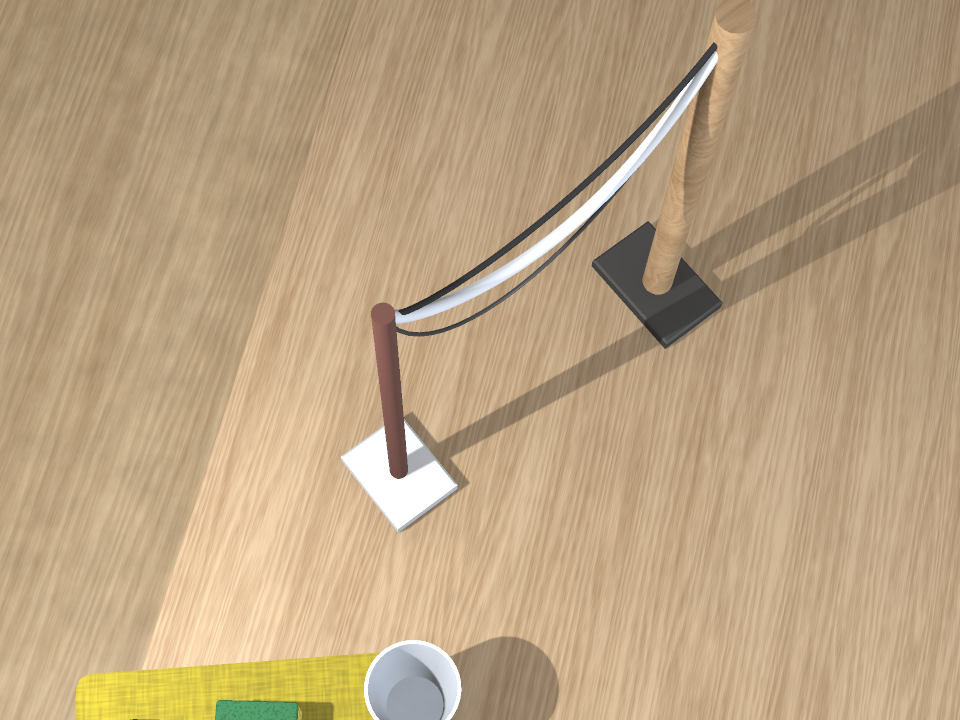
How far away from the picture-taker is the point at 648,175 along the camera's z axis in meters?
1.480

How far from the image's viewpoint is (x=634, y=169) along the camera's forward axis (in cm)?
112.5

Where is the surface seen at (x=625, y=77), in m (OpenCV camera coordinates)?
(0.141, -0.274, 1.519)

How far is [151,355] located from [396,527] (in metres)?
1.017

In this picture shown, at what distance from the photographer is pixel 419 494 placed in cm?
134.5

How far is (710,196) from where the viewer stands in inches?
57.97

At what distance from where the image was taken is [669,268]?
136.7cm

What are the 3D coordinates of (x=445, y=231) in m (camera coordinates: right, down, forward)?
(-0.032, -0.119, 1.454)

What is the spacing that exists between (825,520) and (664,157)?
377mm

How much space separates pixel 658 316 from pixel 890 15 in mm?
413

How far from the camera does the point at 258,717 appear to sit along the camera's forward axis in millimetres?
1249

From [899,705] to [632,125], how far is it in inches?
23.02

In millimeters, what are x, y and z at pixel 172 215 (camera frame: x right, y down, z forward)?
(-460, -216, 2341)

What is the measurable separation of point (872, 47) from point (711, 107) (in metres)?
0.492

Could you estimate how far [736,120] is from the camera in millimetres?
1503

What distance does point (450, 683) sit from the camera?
124.6 centimetres

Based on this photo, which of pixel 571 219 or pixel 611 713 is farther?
pixel 611 713

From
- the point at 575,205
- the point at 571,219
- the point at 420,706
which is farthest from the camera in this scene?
the point at 575,205

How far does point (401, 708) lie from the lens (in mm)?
1287

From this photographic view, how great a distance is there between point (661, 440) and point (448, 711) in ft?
1.029

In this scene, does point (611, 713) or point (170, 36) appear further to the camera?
point (170, 36)

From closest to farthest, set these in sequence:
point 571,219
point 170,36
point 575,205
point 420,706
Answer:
point 571,219 → point 420,706 → point 575,205 → point 170,36
